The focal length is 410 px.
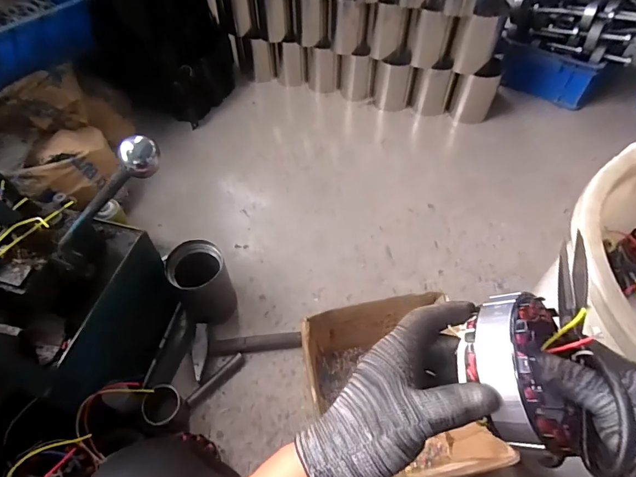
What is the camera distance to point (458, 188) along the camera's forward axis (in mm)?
1179

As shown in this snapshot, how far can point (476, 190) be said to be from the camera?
1168mm

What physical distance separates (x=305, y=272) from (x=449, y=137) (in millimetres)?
682

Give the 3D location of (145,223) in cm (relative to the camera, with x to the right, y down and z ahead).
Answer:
(-46.4, -4.1, 106.2)

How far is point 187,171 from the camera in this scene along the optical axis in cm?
118.4

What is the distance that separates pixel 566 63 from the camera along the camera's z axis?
50.46 inches

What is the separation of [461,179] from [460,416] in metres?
1.01

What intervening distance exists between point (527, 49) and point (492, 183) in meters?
0.48

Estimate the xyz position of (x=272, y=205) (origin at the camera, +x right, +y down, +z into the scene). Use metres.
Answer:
(-0.126, -0.090, 1.115)

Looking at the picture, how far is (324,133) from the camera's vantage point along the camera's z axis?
1494 mm

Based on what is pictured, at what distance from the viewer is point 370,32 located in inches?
47.75

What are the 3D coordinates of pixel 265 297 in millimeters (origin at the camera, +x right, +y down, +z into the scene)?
(-124, 139, 950)

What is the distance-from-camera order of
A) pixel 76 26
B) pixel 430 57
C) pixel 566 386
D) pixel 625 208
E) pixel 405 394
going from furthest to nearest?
pixel 430 57 → pixel 76 26 → pixel 625 208 → pixel 566 386 → pixel 405 394

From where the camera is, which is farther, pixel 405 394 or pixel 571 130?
pixel 571 130

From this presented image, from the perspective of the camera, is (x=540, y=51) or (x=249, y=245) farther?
(x=540, y=51)

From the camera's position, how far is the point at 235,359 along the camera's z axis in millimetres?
852

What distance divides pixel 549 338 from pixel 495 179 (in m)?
0.92

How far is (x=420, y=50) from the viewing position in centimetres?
121.0

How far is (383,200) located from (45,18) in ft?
3.13

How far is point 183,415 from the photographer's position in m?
0.78

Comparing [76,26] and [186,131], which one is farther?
[186,131]

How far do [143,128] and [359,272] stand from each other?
0.82 metres

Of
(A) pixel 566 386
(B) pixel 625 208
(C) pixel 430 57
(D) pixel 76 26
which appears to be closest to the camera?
(A) pixel 566 386
